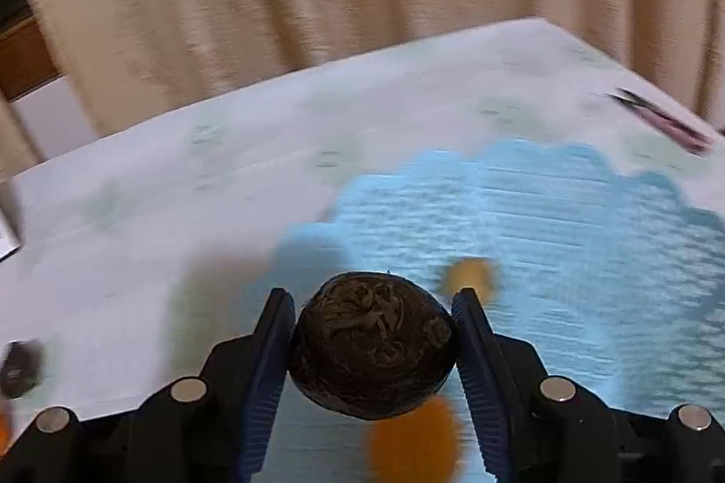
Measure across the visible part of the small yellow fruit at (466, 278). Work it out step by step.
Actual span ≈ 2.7 cm
Edge pixels: (442, 277), (497, 281)
Span in pixels = sqrt((497 - 442)^2 + (281 - 277)^2) = 55 px
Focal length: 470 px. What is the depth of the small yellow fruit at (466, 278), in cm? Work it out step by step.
Depth = focal length * actual span / span in pixels = 470 * 2.7 / 55 = 23.1 cm
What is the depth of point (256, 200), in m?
0.34
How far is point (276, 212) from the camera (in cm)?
32.0
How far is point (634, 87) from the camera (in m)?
0.35
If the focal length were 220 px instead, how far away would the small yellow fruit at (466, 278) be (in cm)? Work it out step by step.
Depth = focal length * actual span / span in pixels = 220 * 2.7 / 55 = 10.8 cm
